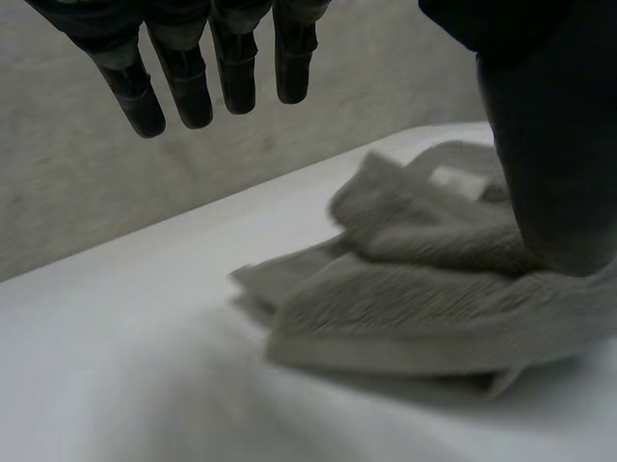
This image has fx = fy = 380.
point (404, 74) depth (from camera) (cm): 95
nearer item, point (271, 121) vs point (208, 406): point (208, 406)
viewer distance to point (391, 145) (cm): 84
point (68, 117) depth value (cm): 55
point (79, 96) camera depth (cm): 55
